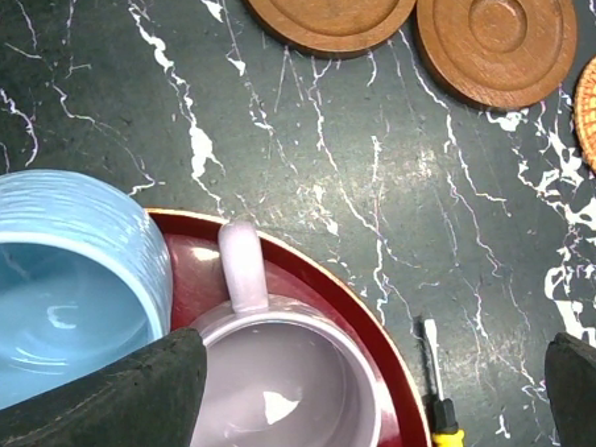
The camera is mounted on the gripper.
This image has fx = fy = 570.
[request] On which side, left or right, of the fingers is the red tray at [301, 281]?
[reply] left
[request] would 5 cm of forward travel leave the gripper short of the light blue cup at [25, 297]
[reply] yes
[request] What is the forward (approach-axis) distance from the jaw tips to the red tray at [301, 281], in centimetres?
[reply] 11.5
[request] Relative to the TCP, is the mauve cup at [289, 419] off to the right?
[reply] no
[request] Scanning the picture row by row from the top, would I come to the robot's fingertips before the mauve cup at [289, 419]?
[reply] yes
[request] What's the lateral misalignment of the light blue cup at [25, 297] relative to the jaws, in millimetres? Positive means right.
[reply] -168
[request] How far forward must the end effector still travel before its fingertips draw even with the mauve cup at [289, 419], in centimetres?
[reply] 4.2
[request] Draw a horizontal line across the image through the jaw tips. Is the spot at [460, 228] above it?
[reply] yes
